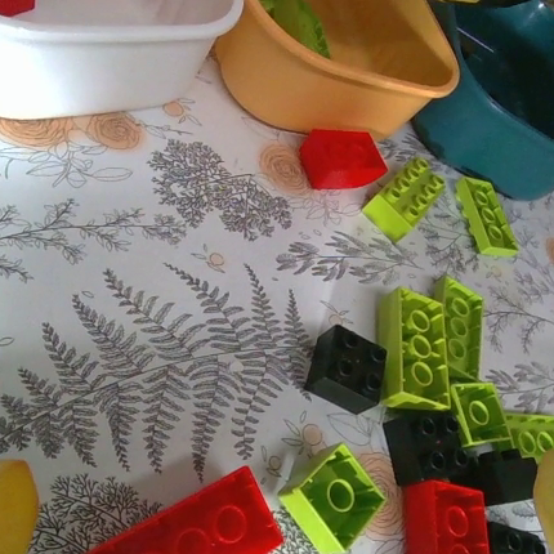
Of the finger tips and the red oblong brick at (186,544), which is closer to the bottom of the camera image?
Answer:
The red oblong brick at (186,544) is closer to the bottom edge than the finger tips.
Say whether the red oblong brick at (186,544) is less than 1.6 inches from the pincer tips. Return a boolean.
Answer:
false
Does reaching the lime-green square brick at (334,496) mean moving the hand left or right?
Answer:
Easy: right.
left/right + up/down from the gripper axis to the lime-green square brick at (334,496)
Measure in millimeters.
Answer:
It's 23 millimeters right and 98 millimeters down in the gripper's frame.
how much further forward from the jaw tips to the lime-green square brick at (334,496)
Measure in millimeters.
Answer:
86 millimeters forward.
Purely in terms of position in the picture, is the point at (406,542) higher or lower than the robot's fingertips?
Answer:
In the picture, the point at (406,542) appears lower than the robot's fingertips.
